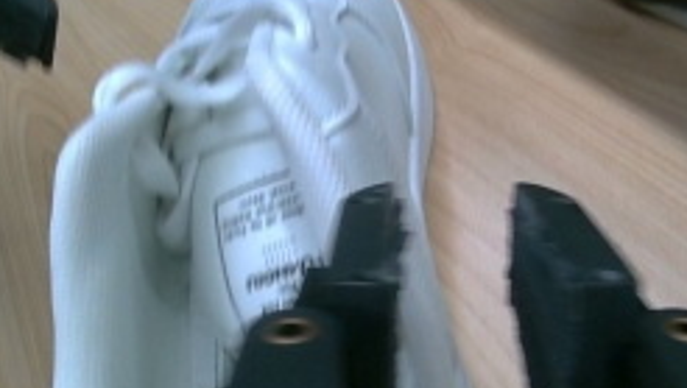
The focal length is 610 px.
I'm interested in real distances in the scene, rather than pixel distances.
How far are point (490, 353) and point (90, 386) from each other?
0.107 metres

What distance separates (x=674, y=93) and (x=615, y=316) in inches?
6.50

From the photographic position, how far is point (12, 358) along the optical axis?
0.817 ft

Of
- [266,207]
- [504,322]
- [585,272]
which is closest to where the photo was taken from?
[585,272]

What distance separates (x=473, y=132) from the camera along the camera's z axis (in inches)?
8.95

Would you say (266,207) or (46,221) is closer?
(266,207)

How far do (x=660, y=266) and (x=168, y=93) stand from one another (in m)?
0.150

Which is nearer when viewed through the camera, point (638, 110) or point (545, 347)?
point (545, 347)

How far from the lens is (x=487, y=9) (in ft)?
0.863

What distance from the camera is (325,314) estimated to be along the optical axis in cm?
7.4

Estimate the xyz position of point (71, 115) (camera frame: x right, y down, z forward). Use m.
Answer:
(-0.141, -0.041, 0.333)

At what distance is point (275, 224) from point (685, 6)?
170mm

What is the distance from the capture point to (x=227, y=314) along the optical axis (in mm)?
154

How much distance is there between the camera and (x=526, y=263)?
0.088m

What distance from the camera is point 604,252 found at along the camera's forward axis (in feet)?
0.249

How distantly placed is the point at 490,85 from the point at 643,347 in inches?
7.23

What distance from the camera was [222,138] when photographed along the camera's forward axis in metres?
0.170

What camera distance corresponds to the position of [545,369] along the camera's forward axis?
8.0cm

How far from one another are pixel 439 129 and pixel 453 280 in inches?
2.58

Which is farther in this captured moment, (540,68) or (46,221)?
(46,221)

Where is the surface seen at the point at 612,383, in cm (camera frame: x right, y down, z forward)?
(3.3, 2.4, 7.2)

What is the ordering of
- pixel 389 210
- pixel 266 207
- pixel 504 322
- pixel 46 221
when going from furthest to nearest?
pixel 46 221 → pixel 504 322 → pixel 266 207 → pixel 389 210

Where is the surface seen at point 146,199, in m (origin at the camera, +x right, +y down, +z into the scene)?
(-0.052, 0.002, 0.167)
